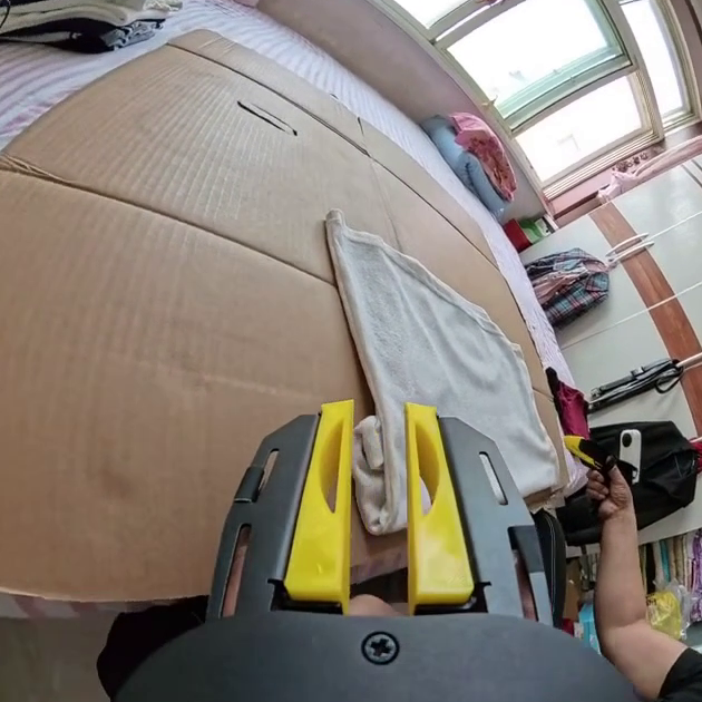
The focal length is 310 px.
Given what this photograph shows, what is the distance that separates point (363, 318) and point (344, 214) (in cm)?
28.2

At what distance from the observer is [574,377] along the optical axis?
2.658 m

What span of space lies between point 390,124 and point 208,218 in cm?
177.6

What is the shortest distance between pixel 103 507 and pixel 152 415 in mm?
81

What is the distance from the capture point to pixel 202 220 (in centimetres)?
34.7

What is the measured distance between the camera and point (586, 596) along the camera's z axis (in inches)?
72.63

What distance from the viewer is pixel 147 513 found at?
18.1 cm

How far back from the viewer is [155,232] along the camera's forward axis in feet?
0.966

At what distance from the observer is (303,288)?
410 mm

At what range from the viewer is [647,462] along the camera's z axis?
174.8 cm

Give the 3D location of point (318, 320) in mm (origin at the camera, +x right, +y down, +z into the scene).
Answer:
(-42, -40, 401)

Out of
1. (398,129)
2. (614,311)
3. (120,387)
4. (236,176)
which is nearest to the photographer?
(120,387)

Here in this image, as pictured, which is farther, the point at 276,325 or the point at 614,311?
the point at 614,311

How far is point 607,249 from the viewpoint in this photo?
2.649m

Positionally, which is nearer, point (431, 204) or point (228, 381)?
point (228, 381)

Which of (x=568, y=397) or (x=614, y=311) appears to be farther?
(x=614, y=311)

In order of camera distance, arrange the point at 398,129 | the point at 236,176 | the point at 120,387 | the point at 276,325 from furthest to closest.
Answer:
the point at 398,129
the point at 236,176
the point at 276,325
the point at 120,387

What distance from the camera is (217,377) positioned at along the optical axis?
0.900 ft

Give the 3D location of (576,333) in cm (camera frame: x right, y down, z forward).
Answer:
(231.8, -26.7, 275.5)

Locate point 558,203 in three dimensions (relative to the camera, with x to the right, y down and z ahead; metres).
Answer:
(2.654, -2.067, 3.397)

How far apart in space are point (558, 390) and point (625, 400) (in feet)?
5.766

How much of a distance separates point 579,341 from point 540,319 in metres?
1.312

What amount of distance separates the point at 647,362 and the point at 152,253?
3.456 meters
